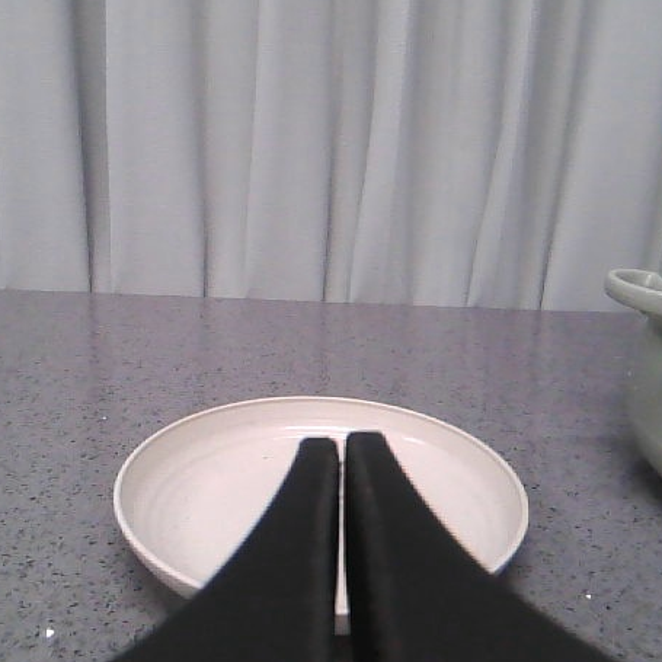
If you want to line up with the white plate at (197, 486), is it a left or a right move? left
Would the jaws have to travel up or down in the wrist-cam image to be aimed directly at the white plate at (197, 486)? down
